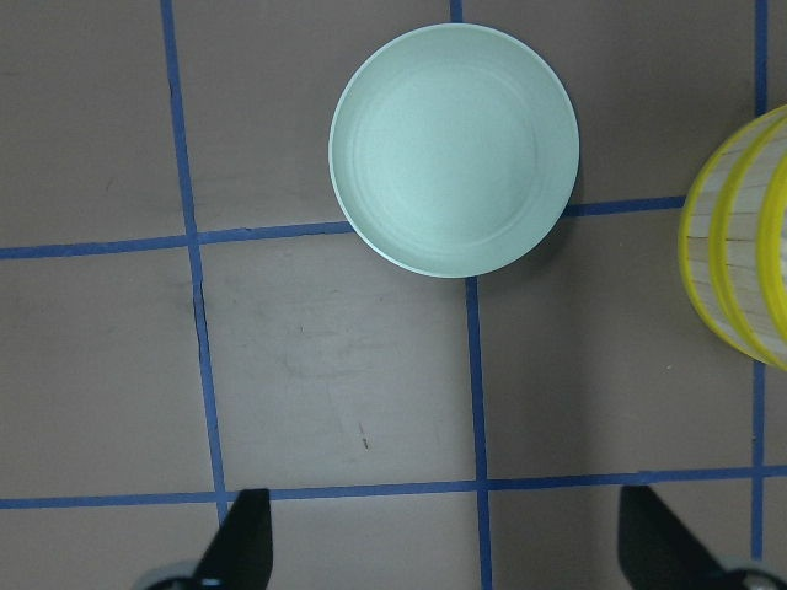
Do we move right or left to line up with the pale green round plate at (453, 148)? Tell me briefly.
Looks like right.

How far forward along the gripper's axis does the pale green round plate sit relative to the gripper's fingertips, in meters? Tell me briefly.
Looks like 0.334 metres.

wrist cam says up or down from the tool axis for the pale green round plate? Use a full sentence.
Go up to aim at the pale green round plate.

